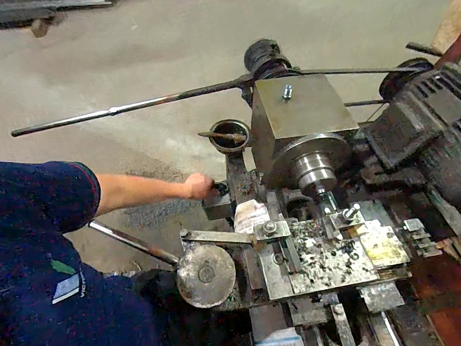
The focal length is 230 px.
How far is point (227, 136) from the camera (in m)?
0.73
